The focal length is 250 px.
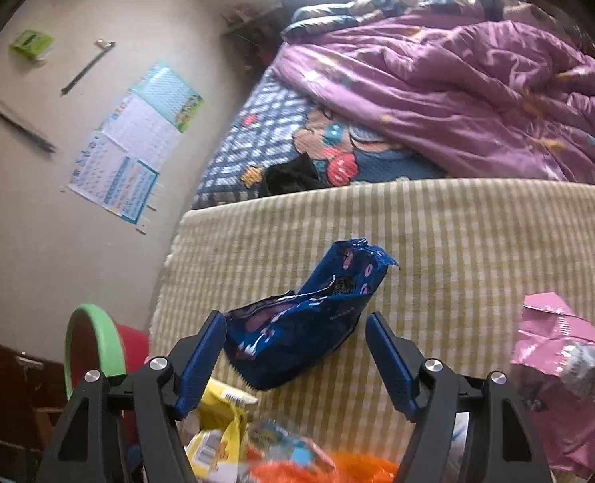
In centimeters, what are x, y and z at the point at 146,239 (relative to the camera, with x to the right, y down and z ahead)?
(-99.2, -2.2, 141.0)

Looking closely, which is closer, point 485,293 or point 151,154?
point 485,293

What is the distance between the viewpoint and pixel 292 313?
0.14 metres

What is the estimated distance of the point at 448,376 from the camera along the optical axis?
2.42 inches

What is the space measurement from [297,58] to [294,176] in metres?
0.81

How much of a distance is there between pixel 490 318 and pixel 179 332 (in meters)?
0.27

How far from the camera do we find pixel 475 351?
0.364 feet

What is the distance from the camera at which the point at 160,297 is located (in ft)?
0.83

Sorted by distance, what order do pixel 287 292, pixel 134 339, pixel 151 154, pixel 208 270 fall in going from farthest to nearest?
pixel 151 154
pixel 134 339
pixel 208 270
pixel 287 292

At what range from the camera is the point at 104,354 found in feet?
0.63

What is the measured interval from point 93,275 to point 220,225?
4.611ft

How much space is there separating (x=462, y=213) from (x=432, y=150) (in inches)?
19.17

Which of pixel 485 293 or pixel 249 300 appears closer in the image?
pixel 485 293

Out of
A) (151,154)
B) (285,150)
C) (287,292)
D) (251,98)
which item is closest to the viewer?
(287,292)

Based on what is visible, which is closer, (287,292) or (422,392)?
(422,392)

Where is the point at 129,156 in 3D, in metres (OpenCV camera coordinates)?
(-1.070, -0.563, 1.245)

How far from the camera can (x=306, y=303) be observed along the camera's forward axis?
13.9 centimetres

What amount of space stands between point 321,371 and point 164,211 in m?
1.69

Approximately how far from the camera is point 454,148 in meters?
0.49

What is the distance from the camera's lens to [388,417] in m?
0.12

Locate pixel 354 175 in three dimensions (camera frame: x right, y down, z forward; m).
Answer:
(0.153, -0.178, 0.630)

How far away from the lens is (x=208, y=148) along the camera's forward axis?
182.9 cm

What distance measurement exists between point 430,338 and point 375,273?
5.7cm
